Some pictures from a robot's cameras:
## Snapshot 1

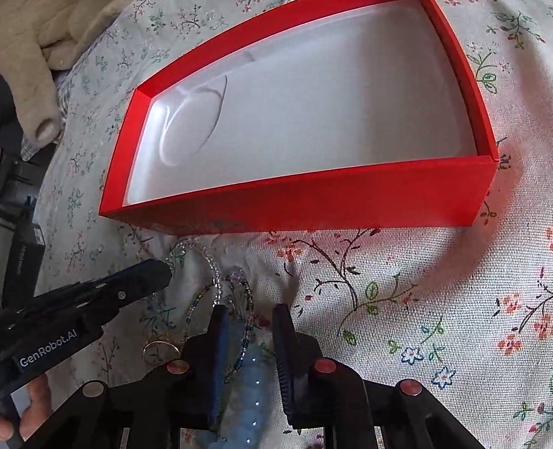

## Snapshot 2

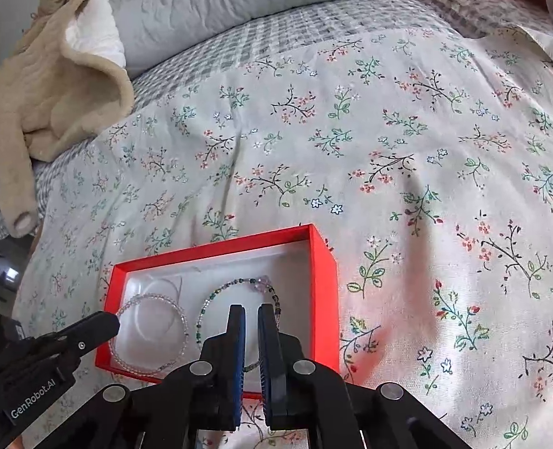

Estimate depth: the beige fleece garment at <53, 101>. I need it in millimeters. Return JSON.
{"estimate_mm": 625}
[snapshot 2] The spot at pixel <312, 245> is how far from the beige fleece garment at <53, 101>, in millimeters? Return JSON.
{"estimate_mm": 954}
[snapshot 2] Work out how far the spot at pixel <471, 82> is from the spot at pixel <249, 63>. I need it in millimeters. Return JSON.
{"estimate_mm": 286}
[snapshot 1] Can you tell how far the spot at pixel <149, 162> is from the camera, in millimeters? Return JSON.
{"estimate_mm": 158}
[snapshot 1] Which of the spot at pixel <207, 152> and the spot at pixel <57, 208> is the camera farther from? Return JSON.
{"estimate": "spot at pixel <57, 208>"}
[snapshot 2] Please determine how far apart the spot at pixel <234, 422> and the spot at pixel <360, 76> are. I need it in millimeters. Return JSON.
{"estimate_mm": 335}
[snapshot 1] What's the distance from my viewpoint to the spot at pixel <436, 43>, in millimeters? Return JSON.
{"estimate_mm": 73}
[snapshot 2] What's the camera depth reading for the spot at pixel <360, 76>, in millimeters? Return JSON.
{"estimate_mm": 285}
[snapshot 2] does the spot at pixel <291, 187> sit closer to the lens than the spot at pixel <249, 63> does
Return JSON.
{"estimate": true}
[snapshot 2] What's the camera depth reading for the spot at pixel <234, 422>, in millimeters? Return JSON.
{"estimate_mm": 61}
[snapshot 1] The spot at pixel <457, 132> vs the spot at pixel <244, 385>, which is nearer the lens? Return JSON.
{"estimate": "spot at pixel <457, 132>"}
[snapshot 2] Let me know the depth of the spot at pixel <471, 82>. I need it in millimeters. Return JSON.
{"estimate_mm": 233}
